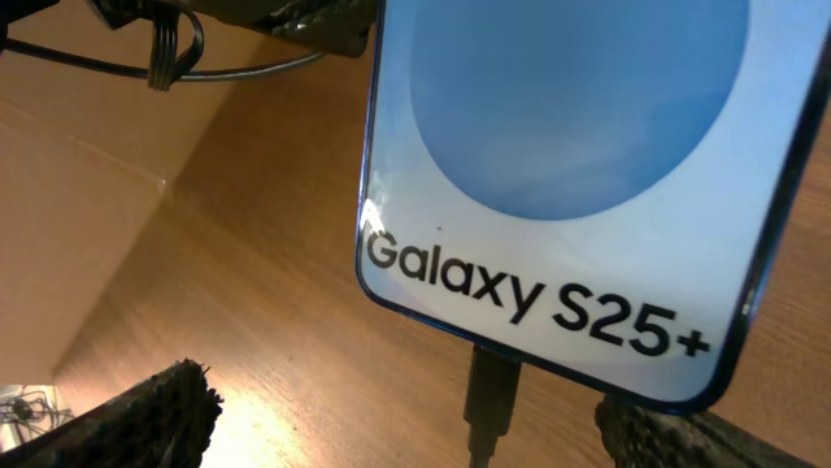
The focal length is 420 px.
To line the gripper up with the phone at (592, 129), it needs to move 3 cm to the right.
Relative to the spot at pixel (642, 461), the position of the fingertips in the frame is higher.
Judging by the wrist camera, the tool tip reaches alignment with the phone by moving up.
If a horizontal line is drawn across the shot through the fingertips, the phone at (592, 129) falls above it.
